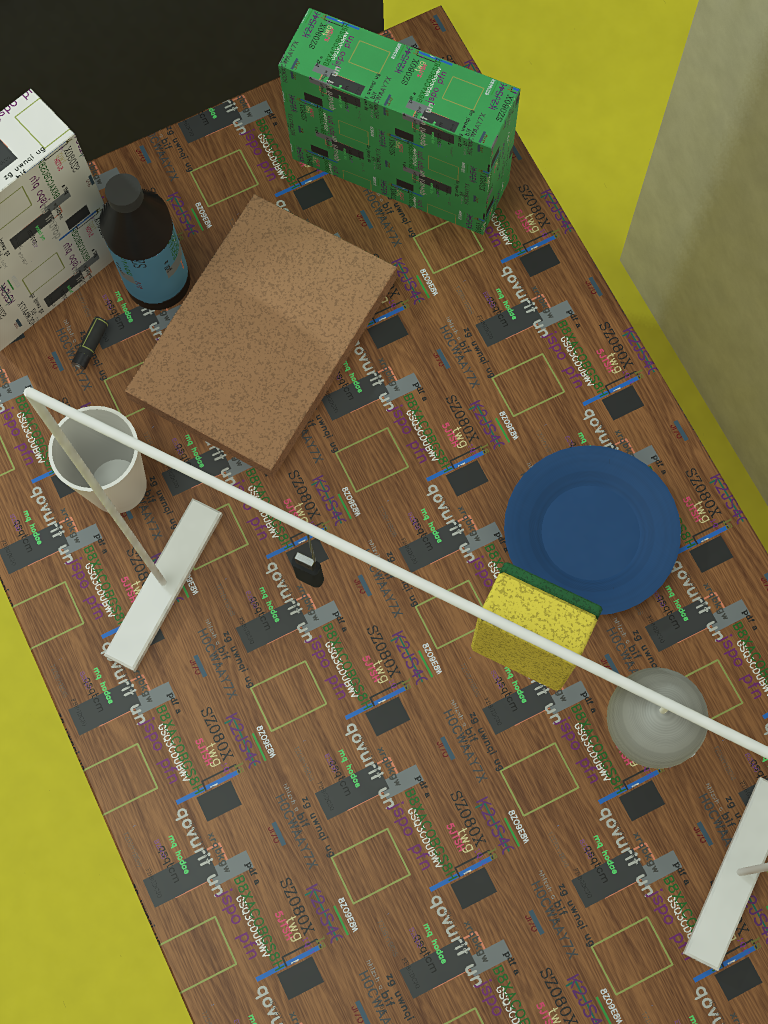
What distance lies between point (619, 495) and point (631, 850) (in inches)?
12.24

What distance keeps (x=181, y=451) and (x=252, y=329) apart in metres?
0.130

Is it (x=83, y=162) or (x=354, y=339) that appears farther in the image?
(x=354, y=339)

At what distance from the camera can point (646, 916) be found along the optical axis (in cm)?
121.0

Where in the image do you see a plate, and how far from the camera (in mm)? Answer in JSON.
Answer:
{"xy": [594, 526], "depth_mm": 1300}

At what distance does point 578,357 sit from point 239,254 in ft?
1.083

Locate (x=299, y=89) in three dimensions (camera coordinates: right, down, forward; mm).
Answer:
(-74, -372, 1283)

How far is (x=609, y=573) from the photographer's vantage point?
50.70 inches

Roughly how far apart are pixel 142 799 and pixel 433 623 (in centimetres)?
29.3

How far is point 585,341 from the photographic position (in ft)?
4.444

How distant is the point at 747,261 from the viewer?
75.82 inches

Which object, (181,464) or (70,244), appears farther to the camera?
(70,244)

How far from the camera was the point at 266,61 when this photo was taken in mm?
1693

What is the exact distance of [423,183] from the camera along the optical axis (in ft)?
4.407

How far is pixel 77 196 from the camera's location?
1.258m

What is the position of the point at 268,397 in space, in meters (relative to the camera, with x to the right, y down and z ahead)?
(-0.105, -0.104, 1.320)

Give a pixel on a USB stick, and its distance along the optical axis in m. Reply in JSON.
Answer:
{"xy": [307, 570], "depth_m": 0.893}

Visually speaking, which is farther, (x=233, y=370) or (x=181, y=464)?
(x=233, y=370)

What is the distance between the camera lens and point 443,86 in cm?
125.1
